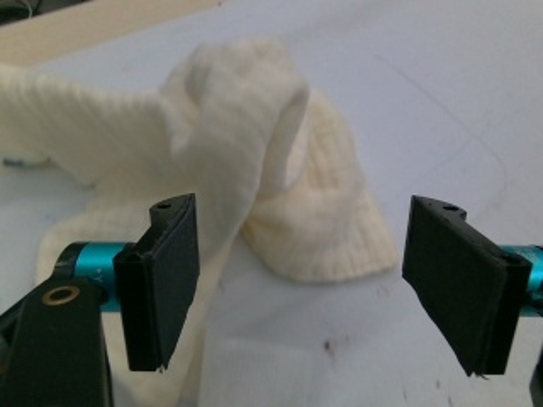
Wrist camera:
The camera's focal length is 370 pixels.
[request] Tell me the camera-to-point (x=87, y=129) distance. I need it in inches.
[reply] 7 inches.
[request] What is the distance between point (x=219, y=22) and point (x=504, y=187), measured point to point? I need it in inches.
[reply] 9 inches.
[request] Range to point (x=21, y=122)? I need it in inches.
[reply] 7 inches.
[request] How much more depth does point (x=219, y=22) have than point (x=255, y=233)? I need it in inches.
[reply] 4 inches.
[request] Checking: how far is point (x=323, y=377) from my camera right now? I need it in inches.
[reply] 6 inches.
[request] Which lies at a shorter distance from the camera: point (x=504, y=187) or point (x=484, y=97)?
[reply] Point (x=504, y=187).
